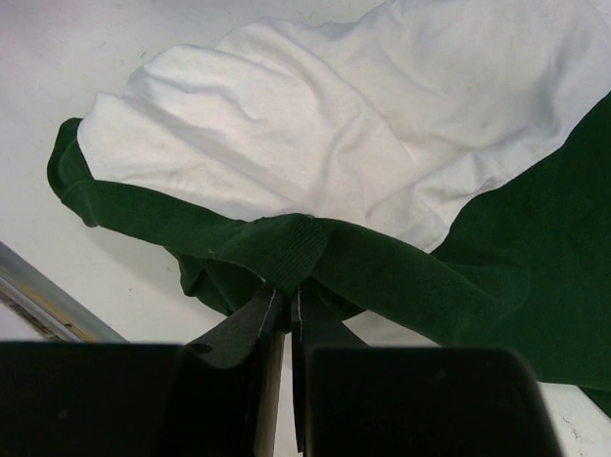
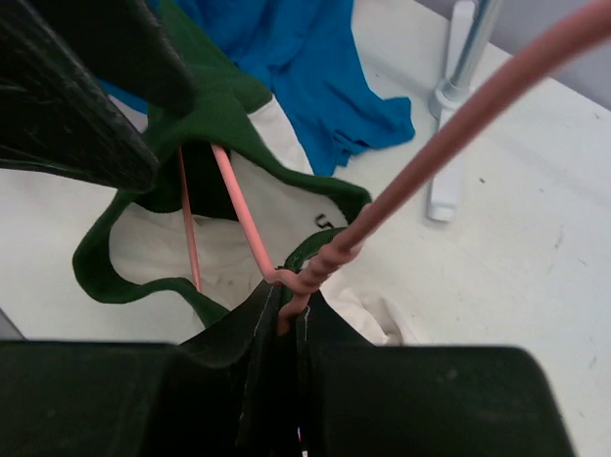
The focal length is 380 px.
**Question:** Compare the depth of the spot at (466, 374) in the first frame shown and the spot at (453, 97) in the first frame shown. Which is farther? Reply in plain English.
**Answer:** It's the spot at (453, 97) in the first frame shown.

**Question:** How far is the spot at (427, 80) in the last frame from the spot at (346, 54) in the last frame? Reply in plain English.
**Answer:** About 12.0 cm, straight-line.

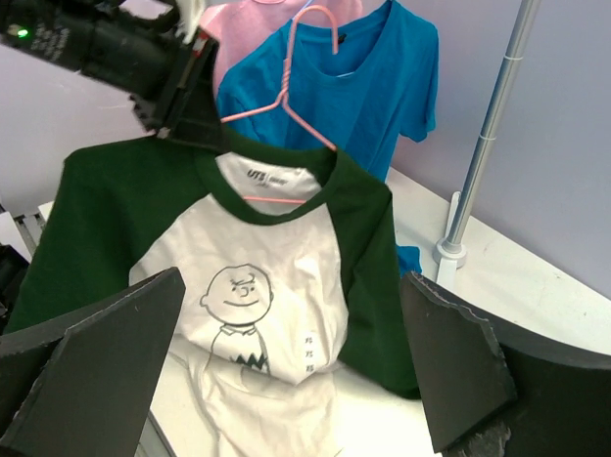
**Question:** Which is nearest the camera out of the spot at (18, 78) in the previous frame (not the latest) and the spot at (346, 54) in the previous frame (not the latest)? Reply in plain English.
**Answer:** The spot at (18, 78) in the previous frame (not the latest) is the nearer one.

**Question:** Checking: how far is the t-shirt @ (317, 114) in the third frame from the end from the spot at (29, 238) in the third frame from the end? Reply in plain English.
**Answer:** I'd say 27.5 cm.

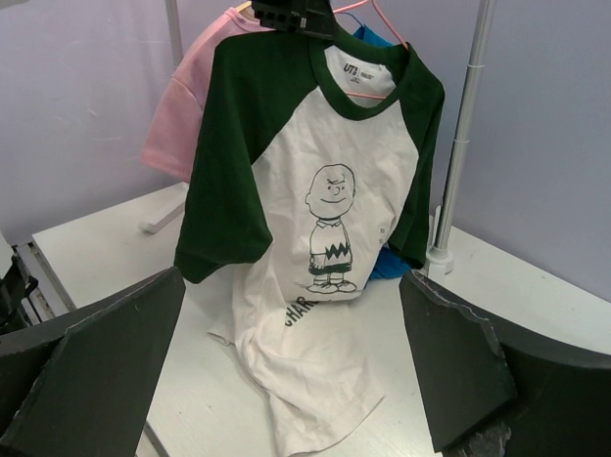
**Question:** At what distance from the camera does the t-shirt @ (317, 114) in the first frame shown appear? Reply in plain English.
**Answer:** I'd say 23.6 cm.

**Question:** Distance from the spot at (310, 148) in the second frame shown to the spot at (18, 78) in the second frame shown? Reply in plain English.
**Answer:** The distance is about 39.0 cm.

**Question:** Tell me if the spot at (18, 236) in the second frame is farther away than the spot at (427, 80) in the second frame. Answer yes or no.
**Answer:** no

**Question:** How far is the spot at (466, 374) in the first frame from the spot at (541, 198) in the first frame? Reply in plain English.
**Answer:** Around 24.6 cm, point to point.

